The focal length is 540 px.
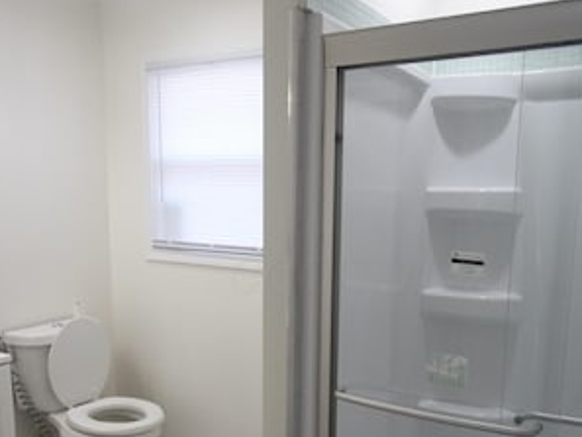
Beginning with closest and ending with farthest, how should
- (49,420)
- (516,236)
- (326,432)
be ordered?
(326,432)
(516,236)
(49,420)

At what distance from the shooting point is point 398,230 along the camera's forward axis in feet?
6.32

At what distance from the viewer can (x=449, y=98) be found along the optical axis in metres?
2.04

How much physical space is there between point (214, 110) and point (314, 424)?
1836mm

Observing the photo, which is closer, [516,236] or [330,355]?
[330,355]

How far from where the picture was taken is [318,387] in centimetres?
149

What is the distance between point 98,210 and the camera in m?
3.26

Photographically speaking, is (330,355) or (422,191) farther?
(422,191)

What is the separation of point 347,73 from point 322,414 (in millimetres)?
949

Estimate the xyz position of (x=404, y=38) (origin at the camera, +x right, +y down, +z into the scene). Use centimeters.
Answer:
(29, -44, 137)

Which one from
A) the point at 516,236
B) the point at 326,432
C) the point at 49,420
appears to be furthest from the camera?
the point at 49,420

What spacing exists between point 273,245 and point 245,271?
1276 mm

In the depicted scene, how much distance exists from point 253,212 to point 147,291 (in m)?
0.86

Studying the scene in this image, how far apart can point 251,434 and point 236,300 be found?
0.71m

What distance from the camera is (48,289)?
3011 mm

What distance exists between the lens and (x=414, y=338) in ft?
6.62

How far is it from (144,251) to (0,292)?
71 centimetres

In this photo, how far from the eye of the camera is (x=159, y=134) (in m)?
3.09

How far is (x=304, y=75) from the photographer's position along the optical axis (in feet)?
4.82

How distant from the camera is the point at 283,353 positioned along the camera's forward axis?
1488 mm

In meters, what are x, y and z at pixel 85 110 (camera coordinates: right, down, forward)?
(-1.10, -0.57, 3.20)

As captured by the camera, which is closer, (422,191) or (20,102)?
(422,191)

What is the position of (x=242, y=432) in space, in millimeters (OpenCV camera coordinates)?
(-249, 1135, 2787)
